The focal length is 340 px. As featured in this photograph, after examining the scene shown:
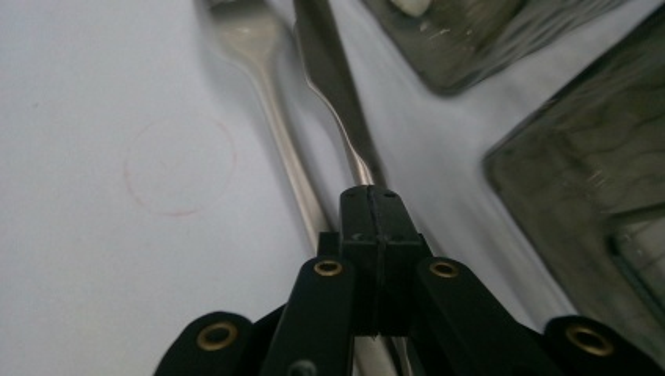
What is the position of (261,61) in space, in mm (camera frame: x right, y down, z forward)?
(-27, -49, 132)

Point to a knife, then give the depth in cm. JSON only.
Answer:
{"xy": [334, 86], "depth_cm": 12.9}

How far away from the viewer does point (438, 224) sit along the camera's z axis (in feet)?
0.378

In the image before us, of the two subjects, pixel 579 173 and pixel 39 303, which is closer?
pixel 579 173

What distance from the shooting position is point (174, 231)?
0.113 m

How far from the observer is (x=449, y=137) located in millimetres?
124

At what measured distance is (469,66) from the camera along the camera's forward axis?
11.3 centimetres

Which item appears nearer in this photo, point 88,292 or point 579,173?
point 579,173

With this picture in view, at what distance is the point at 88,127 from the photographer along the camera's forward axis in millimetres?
123

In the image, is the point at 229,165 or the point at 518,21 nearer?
the point at 518,21

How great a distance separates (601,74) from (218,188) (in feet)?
0.355

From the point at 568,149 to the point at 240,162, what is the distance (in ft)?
0.320

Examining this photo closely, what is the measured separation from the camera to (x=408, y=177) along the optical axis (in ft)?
0.393

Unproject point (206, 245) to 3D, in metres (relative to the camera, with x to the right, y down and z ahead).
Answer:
(-0.041, 0.019, 0.112)

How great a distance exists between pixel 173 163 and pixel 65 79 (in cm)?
5.7

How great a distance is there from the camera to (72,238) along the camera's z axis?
0.112 m

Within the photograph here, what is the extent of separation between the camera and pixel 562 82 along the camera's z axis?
0.135 metres

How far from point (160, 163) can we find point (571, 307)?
14.6 centimetres
